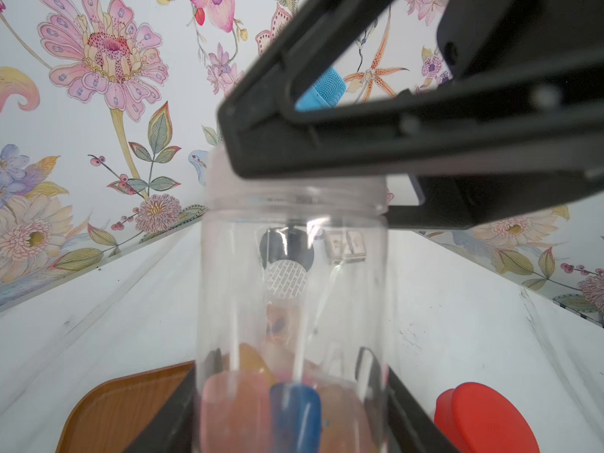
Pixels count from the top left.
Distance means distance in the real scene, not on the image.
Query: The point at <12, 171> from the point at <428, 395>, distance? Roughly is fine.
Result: 60 cm
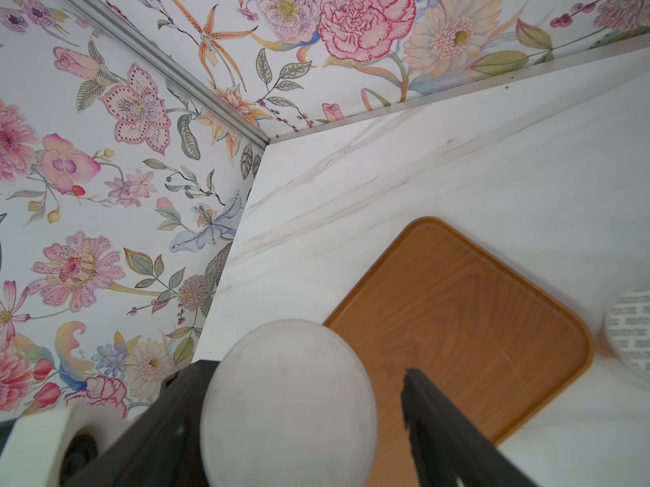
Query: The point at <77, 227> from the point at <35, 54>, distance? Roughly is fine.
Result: 31 cm
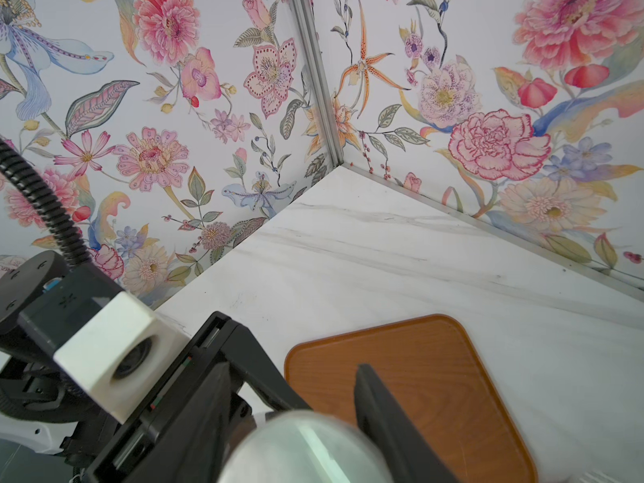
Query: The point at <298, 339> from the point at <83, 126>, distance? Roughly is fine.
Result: 58 cm
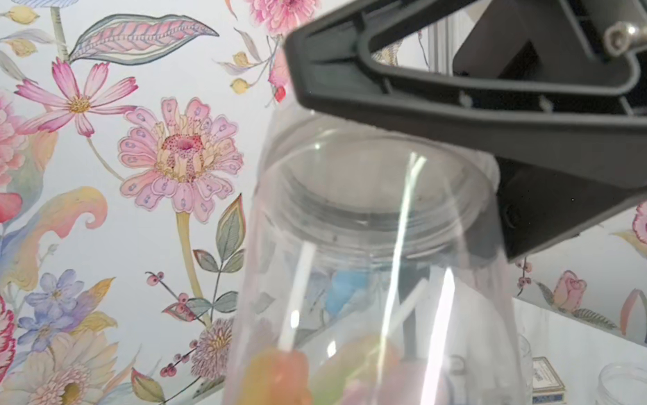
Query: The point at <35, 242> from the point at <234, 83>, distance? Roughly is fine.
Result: 28 cm
